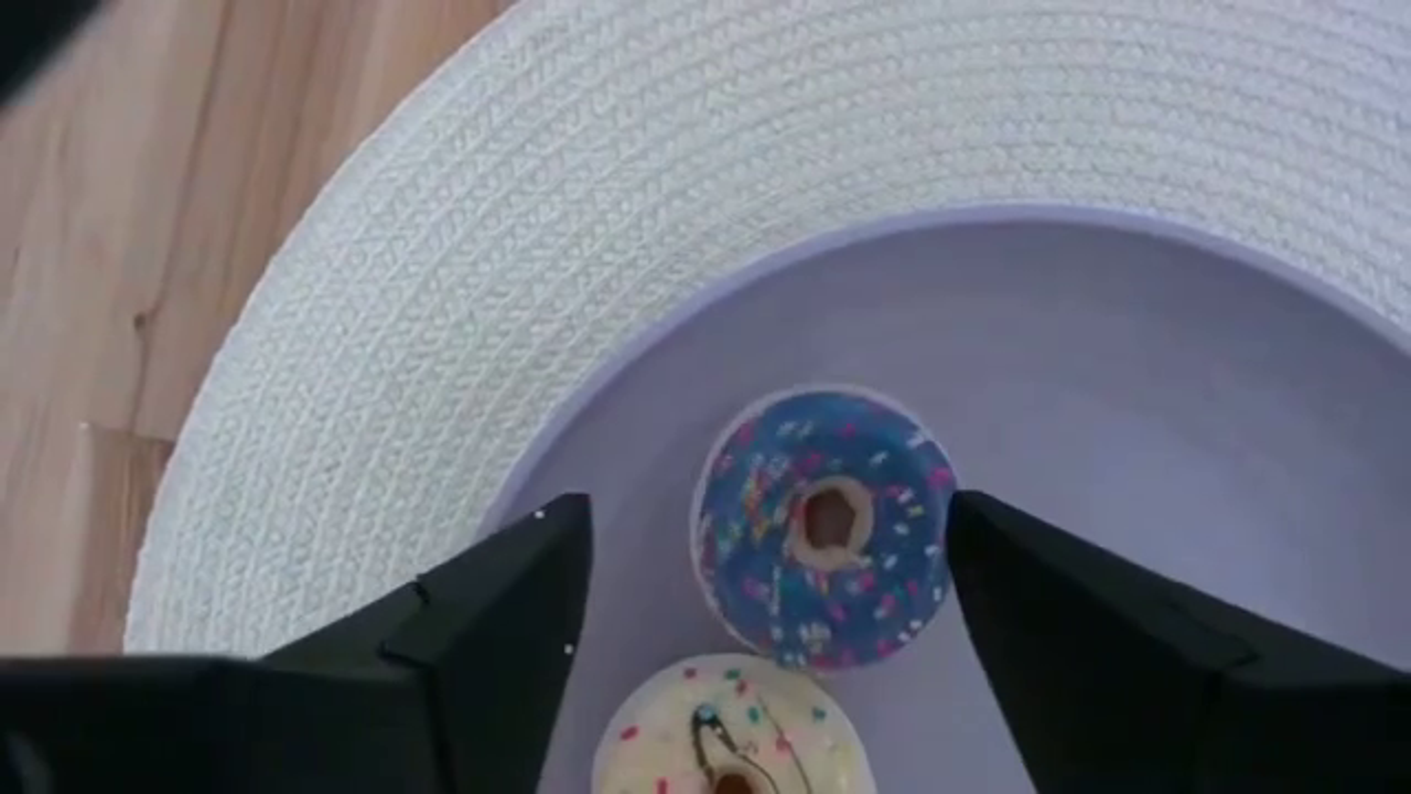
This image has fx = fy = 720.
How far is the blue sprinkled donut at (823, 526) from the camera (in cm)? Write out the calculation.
Actual span ~ 4.7 cm
Opposite edges: (811, 669), (830, 389)
Apparent span = sqrt((830 - 811)**2 + (669 - 389)**2) = 281 px
Depth = focal length * actual span / apparent span = 720 * 4.7 / 281 = 12.0 cm
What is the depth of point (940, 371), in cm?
13.4
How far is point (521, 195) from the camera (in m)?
0.142
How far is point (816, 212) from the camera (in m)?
0.141
